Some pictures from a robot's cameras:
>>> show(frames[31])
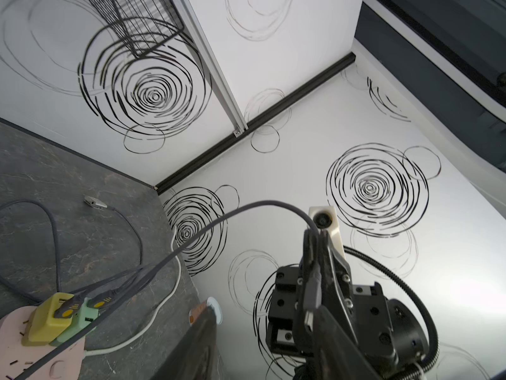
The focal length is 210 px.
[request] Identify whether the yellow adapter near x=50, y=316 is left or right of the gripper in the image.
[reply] Left
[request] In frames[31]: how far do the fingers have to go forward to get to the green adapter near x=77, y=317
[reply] 11.3 centimeters
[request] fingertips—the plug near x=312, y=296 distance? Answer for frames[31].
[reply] 5.5 centimeters
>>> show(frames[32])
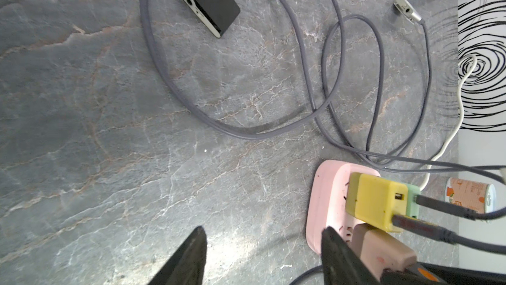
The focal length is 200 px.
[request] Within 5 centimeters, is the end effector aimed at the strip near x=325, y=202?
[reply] No
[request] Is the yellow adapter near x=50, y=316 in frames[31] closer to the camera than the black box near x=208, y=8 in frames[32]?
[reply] No
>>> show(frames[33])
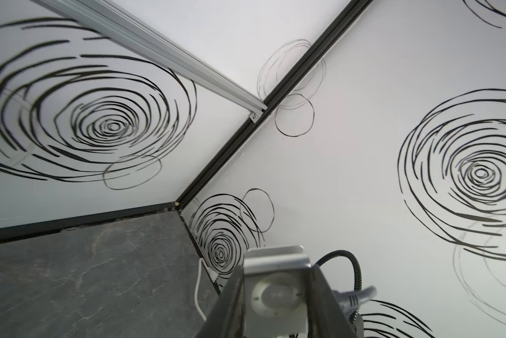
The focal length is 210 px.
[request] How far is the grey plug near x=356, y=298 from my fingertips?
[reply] 5.6 centimeters
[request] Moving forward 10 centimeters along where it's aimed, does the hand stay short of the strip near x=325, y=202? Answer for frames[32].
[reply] No
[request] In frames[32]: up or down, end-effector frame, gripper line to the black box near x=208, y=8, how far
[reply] 9.1 centimeters up
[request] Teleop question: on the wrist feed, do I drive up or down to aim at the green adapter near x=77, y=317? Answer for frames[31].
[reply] Down
